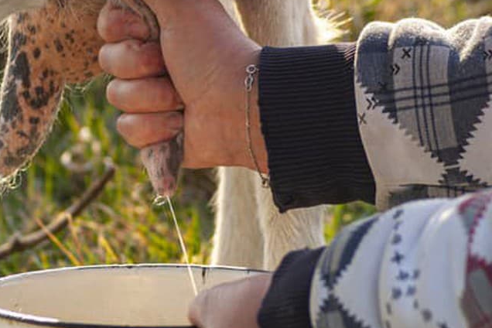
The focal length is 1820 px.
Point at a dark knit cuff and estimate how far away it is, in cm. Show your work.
Position in the image: (312, 127)
Edges: (298, 46), (325, 203)
Apparent span = sqrt((325 - 298)^2 + (203 - 46)^2) = 159 px
Physical span ≈ 8.6 cm
Depth = focal length * physical span / apparent span = 1820 * 8.6 / 159 = 98.4 cm
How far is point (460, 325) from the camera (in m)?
0.748
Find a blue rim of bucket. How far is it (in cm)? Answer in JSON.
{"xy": [84, 326], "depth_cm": 83.4}
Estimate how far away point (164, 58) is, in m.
1.058
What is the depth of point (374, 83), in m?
0.961
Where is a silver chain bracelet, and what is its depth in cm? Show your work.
Position in the image: (247, 90)
Edges: (247, 66), (264, 187)
Apparent span = sqrt((264 - 247)^2 + (187 - 66)^2) = 122 px
Physical span ≈ 6.8 cm
Depth = focal length * physical span / apparent span = 1820 * 6.8 / 122 = 101.4 cm
